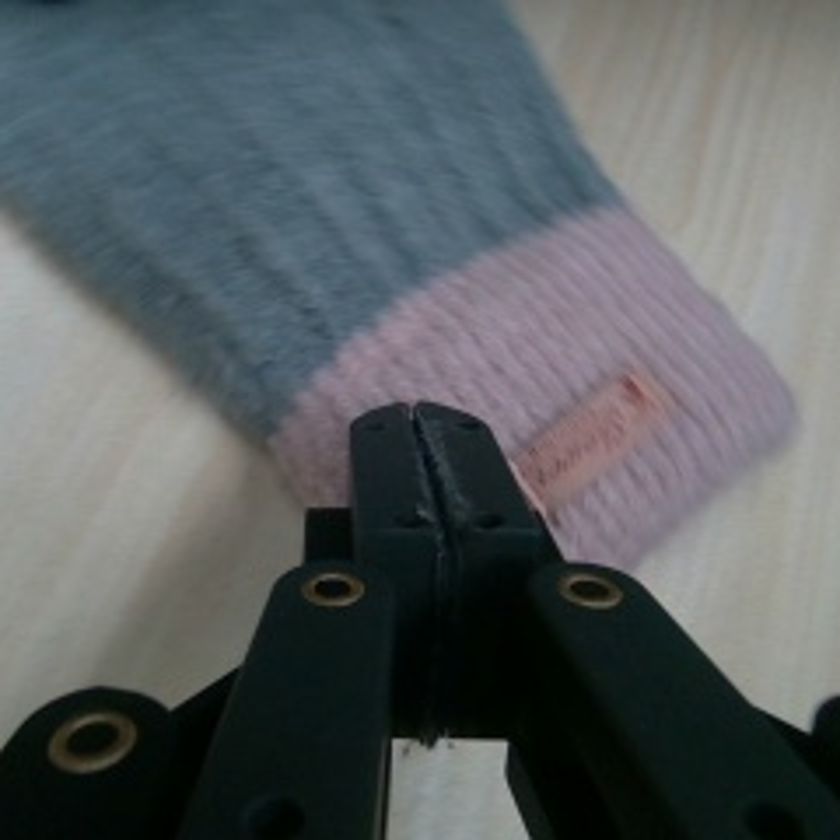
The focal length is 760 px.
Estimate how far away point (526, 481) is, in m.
0.11
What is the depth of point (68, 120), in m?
0.13
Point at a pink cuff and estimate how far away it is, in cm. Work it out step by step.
Pixel: (551, 397)
Edges: (419, 292), (642, 552)
Apparent size = sqrt((642 - 419)^2 + (552 - 292)^2) = 343 px
Actual size: about 6.1 cm
Depth = focal length * actual size / apparent size = 760 * 6.1 / 343 = 13.5 cm
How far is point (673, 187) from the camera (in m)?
0.17
